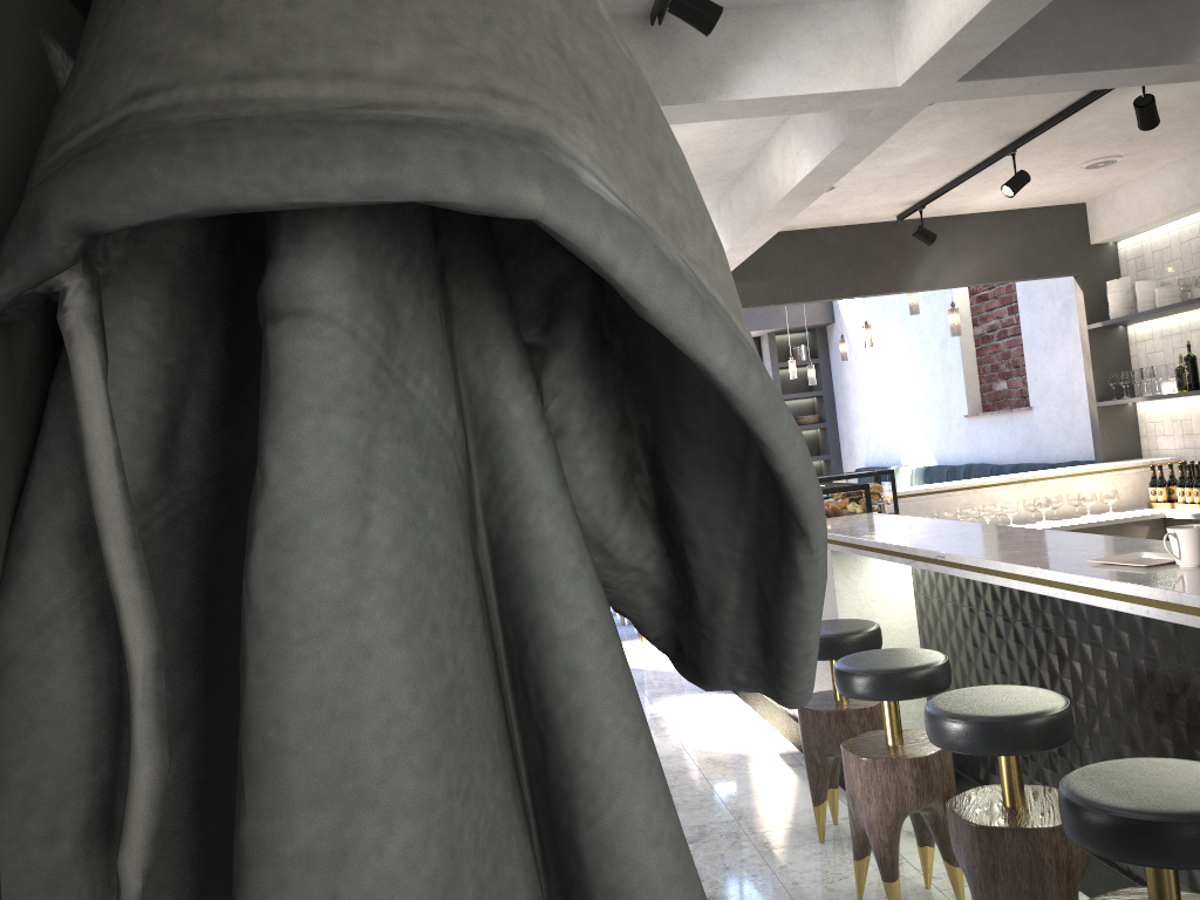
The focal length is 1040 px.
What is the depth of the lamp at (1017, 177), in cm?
555.1
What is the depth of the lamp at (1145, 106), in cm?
446.3
